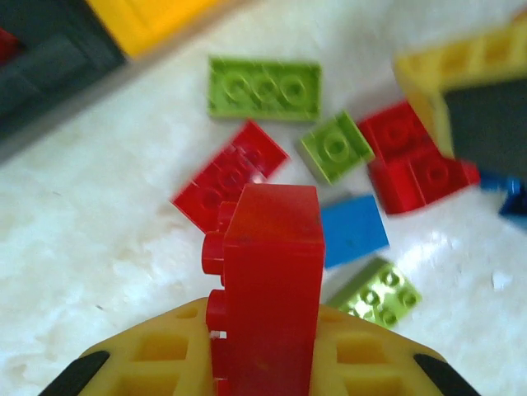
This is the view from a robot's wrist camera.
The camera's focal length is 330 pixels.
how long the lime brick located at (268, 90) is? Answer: 63 millimetres
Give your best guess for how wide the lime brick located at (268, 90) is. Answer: 32 millimetres
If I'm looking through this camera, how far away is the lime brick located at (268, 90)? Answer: 184 millimetres
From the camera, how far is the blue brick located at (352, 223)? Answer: 177 millimetres
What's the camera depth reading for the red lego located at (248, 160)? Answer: 182 millimetres
